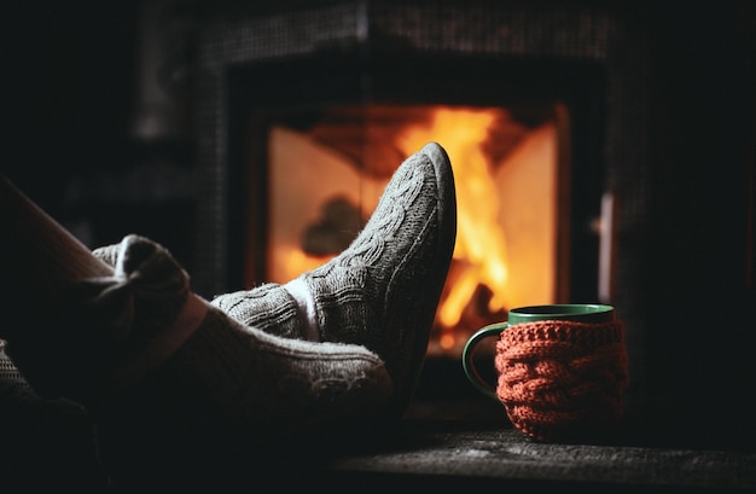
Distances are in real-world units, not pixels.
pixel (395, 274)–pixel (649, 184) distance - 0.82 m
the fireplace opening at (389, 118) camera distance - 1.64 m
distance between the fireplace opening at (389, 118) and the mug at (557, 370) - 0.90 m
